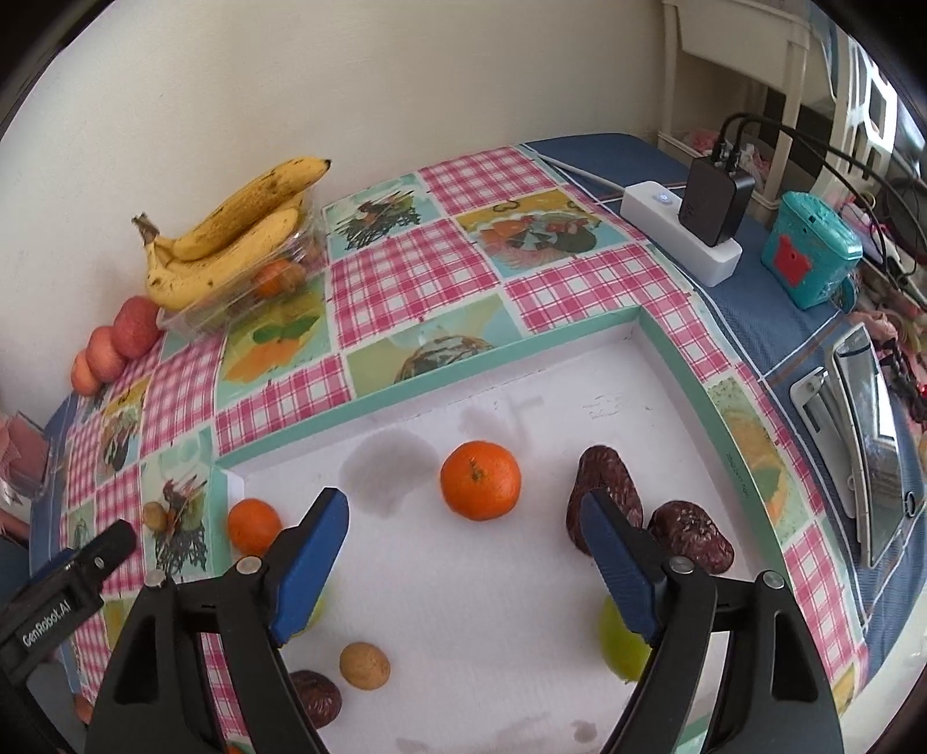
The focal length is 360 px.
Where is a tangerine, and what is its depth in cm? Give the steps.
Location: (481, 477)
Edges: (440, 480), (521, 480)
Apparent size = 521 - 440 = 81 px
Actual size ~ 3.8 cm
Distance from the camera = focal length * actual size / apparent size = 360 * 3.8 / 81 = 16.9 cm
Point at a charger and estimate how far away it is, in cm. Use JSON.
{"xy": [716, 197], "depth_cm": 17.5}
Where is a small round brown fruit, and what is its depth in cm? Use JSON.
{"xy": [365, 666], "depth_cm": 12.9}
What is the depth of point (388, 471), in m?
0.197
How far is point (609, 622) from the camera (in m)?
0.120
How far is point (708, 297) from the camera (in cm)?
21.1
